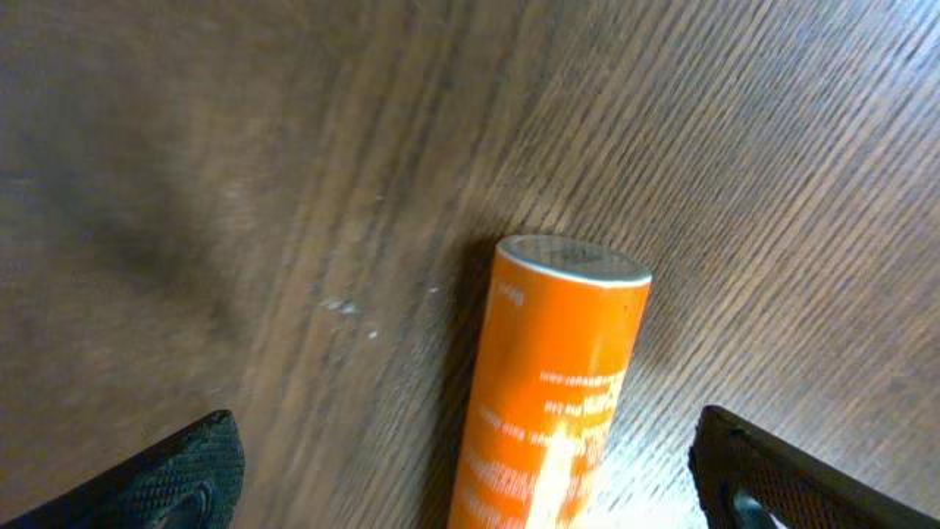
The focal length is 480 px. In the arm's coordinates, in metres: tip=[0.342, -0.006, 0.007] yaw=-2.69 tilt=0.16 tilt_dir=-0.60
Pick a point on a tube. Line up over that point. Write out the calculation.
Tube: pixel (557, 388)
Where the gripper would land: (467, 434)
Gap right in the image ≈ 0.016 m
Gap up in the image ≈ 0.018 m
Image right, in the arm's axes = (cos(yaw), sin(yaw)) = (cos(-2.69), sin(-2.69)) = (-0.900, -0.436)
Image up, in the arm's axes = (-sin(yaw), cos(yaw)) = (0.436, -0.900)
Move = gap right * image right + gap up * image up = 0.016 * (-0.900, -0.436) + 0.018 * (0.436, -0.900) = (-0.007, -0.023) m
Target = tip + move = (0.342, -0.006) + (-0.007, -0.023) = (0.335, -0.029) m
Length of the move = sqrt((-0.007)^2 + (-0.023)^2) = 0.024 m
Lined up before the move (within 0.02 m)? 0.024 >= 0.02, so no
